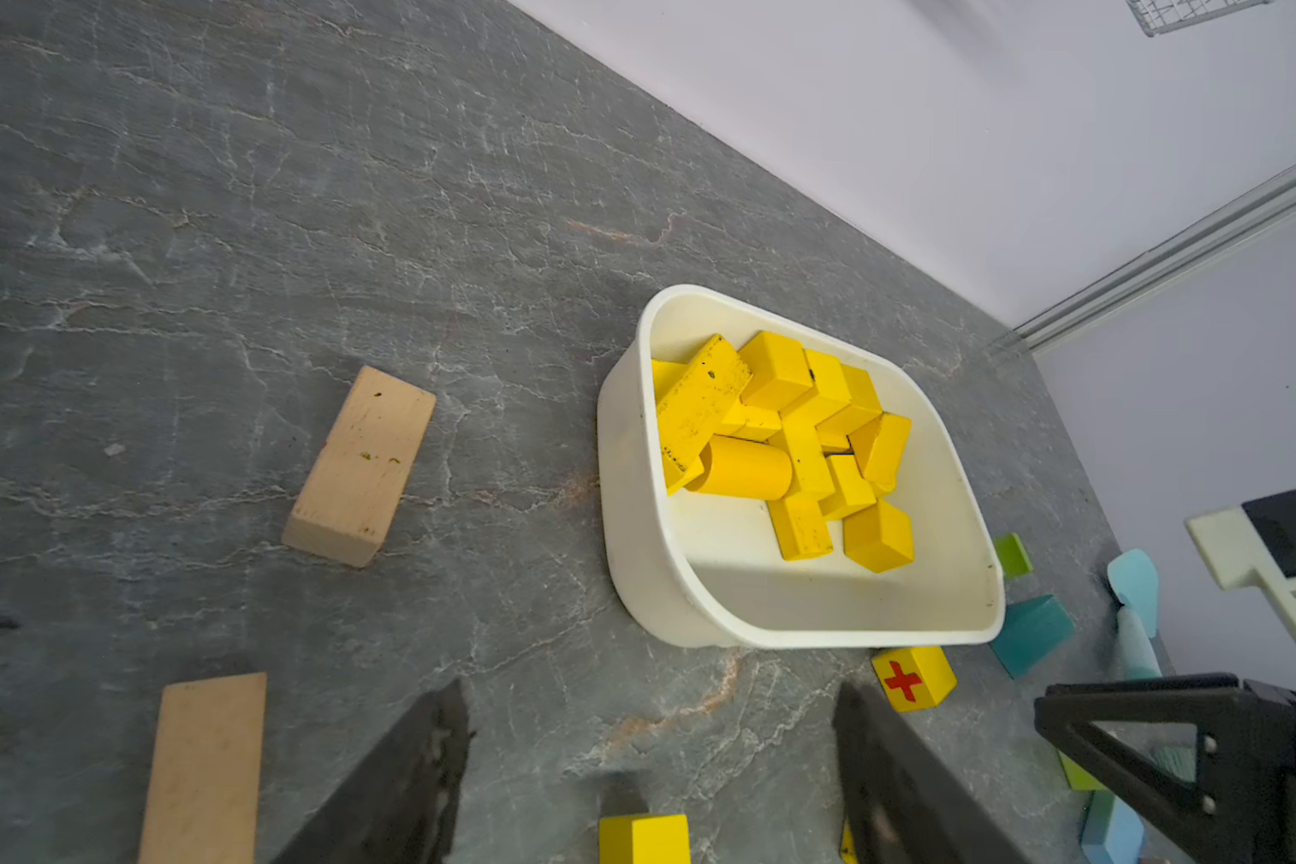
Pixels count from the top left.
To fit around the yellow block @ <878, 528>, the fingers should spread 4.2 centimeters.
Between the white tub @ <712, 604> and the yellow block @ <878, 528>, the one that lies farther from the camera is the yellow block.
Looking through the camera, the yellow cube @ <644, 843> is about 20.0 centimeters away.
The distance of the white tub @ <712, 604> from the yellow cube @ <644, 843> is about 7.9 centimeters.
